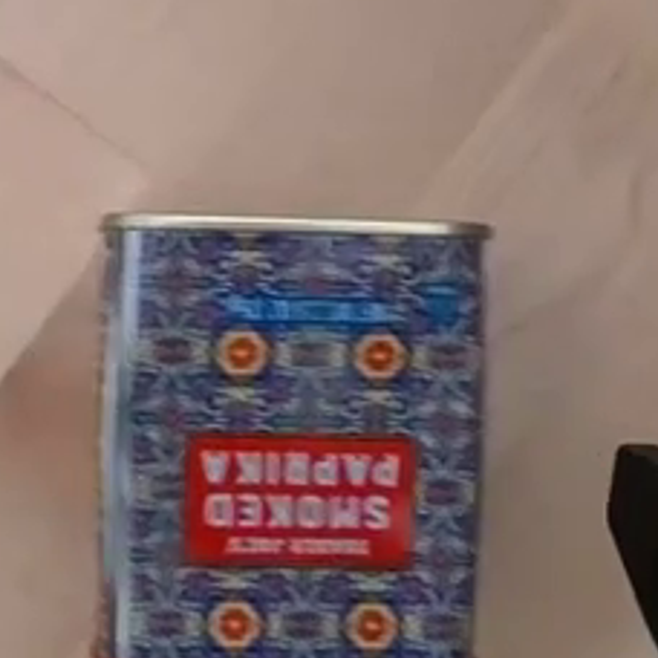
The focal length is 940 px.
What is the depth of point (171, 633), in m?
0.15
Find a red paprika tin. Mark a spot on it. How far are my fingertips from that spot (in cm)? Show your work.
Where the fingertips would meet: at (278, 502), depth ≈ 11.0 cm
Red paprika tin: at (290, 327), depth ≈ 14.9 cm
Forward = object depth - fingertip depth = 14.9 - 11.0 = 3.9 cm
Right of the fingertips ≈ 0.5 cm
Down from the fingertips ≈ -2.1 cm
Distance = √(forward² + right² + down²) = √(3.9² + 0.5² + (-2.1)²) = 4.5 cm
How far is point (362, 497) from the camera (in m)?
0.15
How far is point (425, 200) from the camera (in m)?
0.19
